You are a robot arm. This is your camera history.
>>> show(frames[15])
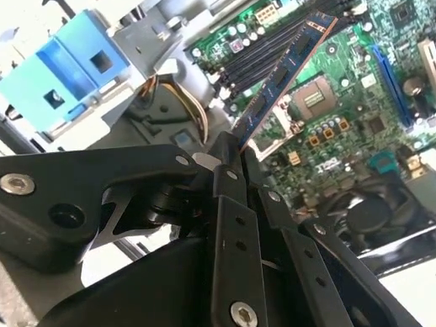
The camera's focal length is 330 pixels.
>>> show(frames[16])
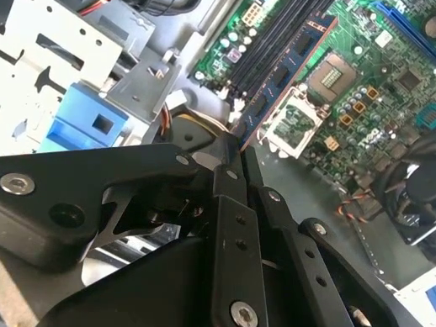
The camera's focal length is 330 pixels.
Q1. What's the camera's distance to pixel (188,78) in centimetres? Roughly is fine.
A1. ~36 cm

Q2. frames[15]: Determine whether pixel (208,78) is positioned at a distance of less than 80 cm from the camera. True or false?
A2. true

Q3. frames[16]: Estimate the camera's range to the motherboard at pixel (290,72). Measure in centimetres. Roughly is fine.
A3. ~14 cm

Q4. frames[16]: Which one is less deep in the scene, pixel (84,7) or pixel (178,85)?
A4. pixel (84,7)

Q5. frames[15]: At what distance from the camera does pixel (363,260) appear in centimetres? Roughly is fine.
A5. ~30 cm

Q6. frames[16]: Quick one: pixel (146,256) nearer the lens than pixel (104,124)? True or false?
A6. true

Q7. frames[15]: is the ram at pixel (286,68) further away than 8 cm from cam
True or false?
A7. true

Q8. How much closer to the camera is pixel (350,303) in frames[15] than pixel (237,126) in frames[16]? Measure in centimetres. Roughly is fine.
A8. 7 cm

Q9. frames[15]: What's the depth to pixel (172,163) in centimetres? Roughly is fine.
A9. ~11 cm

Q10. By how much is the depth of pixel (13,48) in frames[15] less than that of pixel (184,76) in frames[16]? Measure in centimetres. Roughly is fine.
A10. 15 cm

